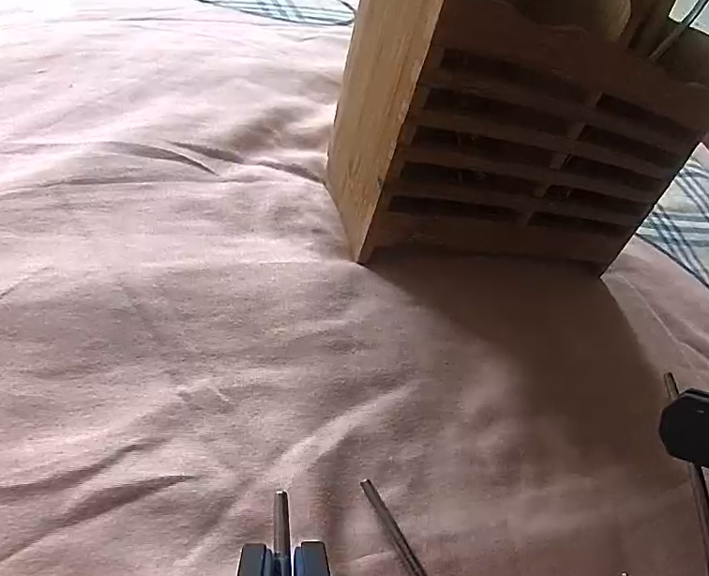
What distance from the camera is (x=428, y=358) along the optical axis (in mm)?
206

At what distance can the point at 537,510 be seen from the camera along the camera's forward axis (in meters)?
0.175

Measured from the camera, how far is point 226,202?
236 mm

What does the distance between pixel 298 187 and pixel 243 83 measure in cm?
9.6

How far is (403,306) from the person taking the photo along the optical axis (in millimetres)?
221

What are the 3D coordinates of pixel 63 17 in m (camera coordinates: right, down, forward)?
(-0.192, -0.203, 0.342)

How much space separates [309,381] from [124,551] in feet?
0.262

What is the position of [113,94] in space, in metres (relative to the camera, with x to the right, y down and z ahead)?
(-0.121, -0.107, 0.276)

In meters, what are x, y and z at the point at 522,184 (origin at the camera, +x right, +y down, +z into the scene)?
(0.068, -0.044, 0.226)

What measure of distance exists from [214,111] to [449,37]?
15.0 cm

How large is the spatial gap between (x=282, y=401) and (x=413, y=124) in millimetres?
102

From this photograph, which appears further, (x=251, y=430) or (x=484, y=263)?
(x=484, y=263)

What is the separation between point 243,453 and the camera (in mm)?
158

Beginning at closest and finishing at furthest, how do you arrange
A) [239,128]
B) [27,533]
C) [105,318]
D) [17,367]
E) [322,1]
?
[27,533] < [17,367] < [105,318] < [239,128] < [322,1]

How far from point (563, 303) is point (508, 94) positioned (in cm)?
10.6

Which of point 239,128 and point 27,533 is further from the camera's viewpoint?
point 239,128

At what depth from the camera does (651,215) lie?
35.7cm

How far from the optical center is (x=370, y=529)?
15.4 cm

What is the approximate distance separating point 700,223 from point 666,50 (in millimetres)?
192

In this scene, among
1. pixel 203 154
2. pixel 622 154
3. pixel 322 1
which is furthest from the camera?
pixel 322 1

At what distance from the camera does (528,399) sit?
208 millimetres

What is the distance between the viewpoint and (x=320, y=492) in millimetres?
157

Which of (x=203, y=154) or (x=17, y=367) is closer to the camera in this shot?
(x=17, y=367)
